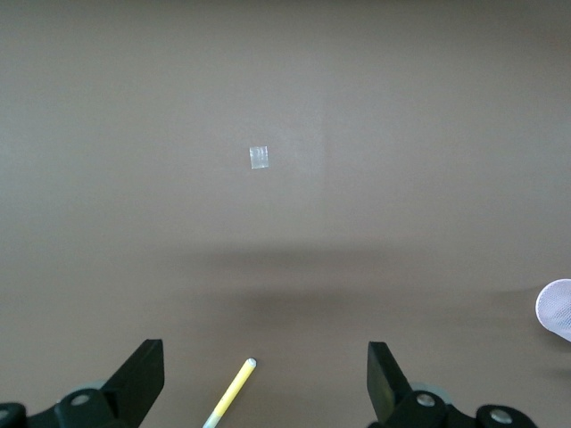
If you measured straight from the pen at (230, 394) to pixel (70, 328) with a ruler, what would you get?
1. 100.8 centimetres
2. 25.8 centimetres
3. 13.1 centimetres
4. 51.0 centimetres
2
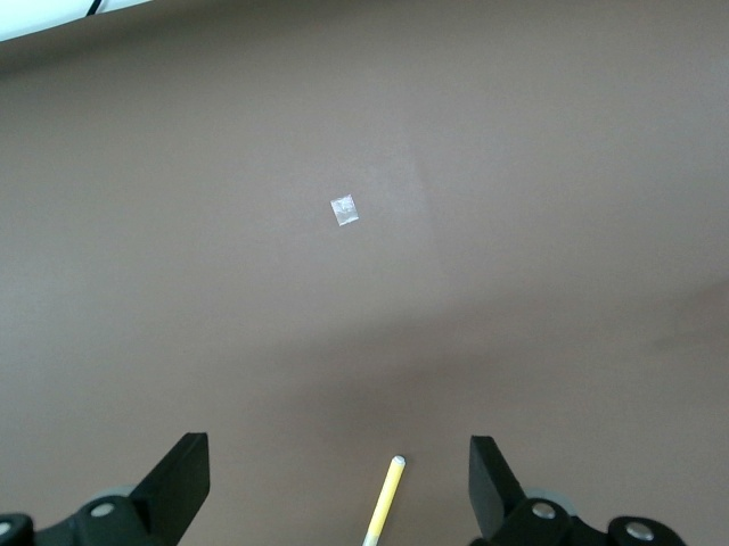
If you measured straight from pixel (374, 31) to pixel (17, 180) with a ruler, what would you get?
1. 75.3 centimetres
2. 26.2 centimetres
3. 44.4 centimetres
3
